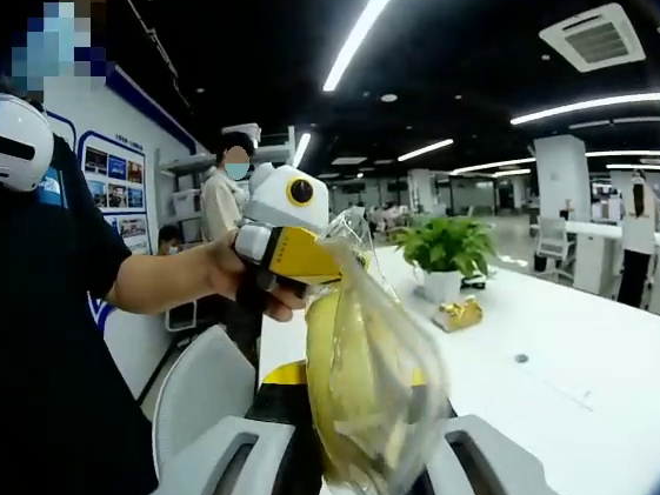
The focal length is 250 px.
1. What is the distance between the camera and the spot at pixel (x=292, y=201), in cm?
around 21.9 centimeters
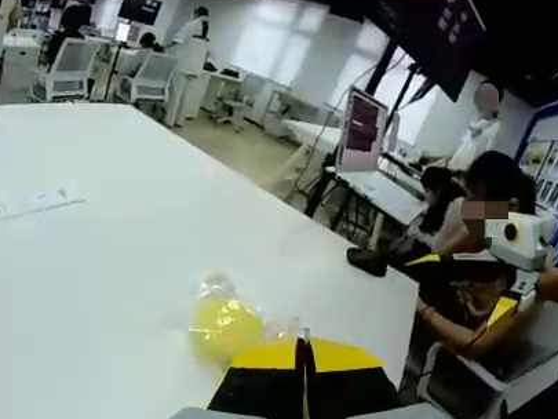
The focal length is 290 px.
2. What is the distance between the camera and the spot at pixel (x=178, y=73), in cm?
around 306.5 centimeters
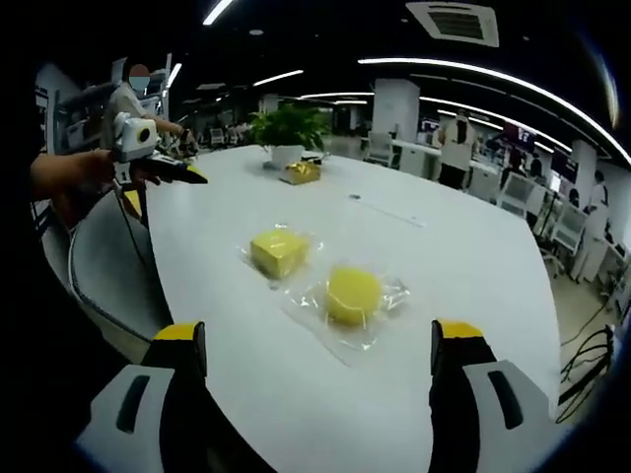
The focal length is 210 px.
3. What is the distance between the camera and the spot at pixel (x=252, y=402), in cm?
around 15.9 centimeters
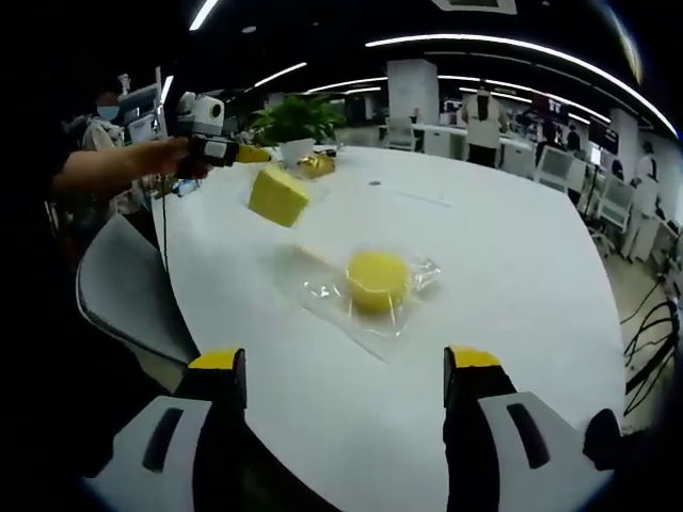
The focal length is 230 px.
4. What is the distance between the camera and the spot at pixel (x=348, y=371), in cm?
around 20.6 centimeters
